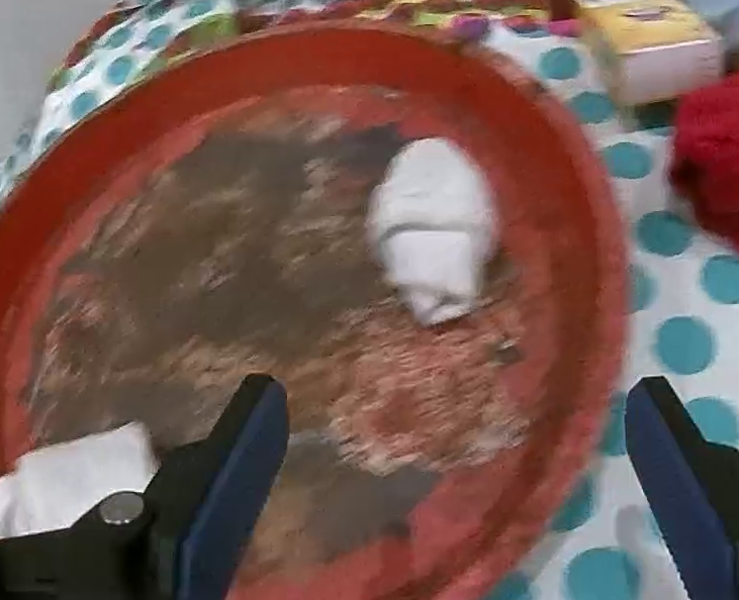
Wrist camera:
the glossy red tray at (x=566, y=165) depth from viewpoint ... 0.23 metres.
